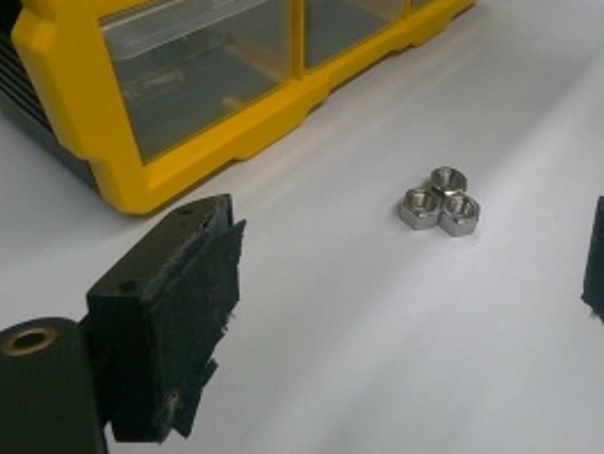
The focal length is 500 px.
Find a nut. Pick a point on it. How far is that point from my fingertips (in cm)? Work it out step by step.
Where the fingertips would meet: pixel (411, 227), depth ≈ 11.4 cm
Nut: pixel (461, 208), depth ≈ 27.9 cm
Forward = object depth − fingertip depth = 27.9 − 11.4 = 16.5 cm
Right of the fingertips ≈ 4.2 cm
Down from the fingertips ≈ 0.1 cm
Straight-line distance = √(forward² + right² + down²) = √(16.5² + 4.2² + 0.1²) = 17.0 cm
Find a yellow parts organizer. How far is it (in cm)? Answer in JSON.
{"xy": [190, 44], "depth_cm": 23.7}
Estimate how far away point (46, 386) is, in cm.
5.6
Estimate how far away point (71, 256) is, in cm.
24.0
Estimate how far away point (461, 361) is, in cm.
22.3
